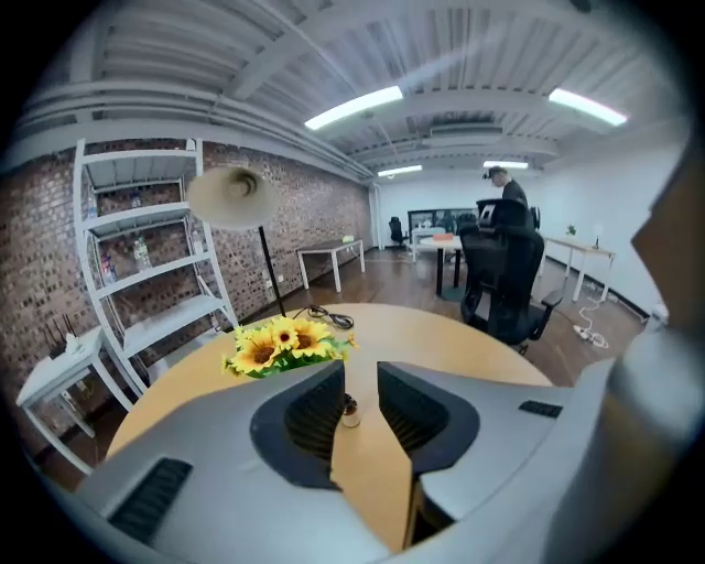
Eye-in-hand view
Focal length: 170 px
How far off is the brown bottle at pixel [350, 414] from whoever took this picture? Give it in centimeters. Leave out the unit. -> 21.2
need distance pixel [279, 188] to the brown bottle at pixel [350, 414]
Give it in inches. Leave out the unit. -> 118.2
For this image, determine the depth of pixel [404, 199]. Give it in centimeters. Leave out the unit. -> 516.7
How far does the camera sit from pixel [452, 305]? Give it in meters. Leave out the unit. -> 1.974
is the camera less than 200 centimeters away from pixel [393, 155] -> no
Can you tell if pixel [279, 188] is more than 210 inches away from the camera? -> no
